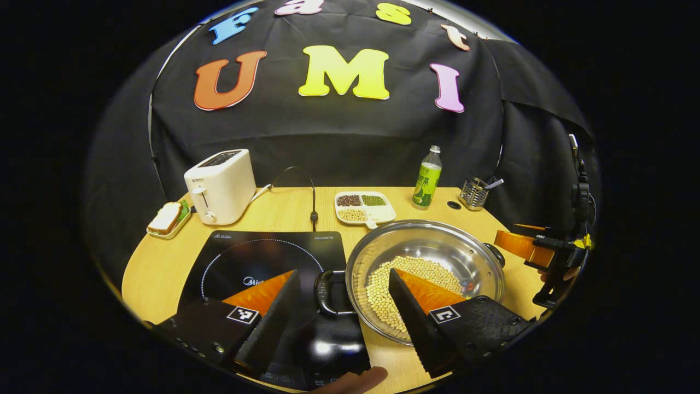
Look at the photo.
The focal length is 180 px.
Prompt: Taking 30 cm as the threshold, is point 210,155 beyond it from the camera?
Response: Yes.

Prompt: Determine the distance from point 401,154 to point 409,238. In centimeters, please. No need to be exact. Answer in a sentence.
Response: Taking depth into account, point 401,154 and point 409,238 are 48 cm apart.

Prompt: Camera-wise, point 401,154 or point 384,91, which is closer? Answer in a sentence.
Response: Of point 384,91 and point 401,154, the one nearer the lens is point 384,91.

Prompt: distance camera point 256,260
In centimeters, please. No need to be exact. Tell me briefly.
Response: The image puts point 256,260 at a depth of 23 cm.

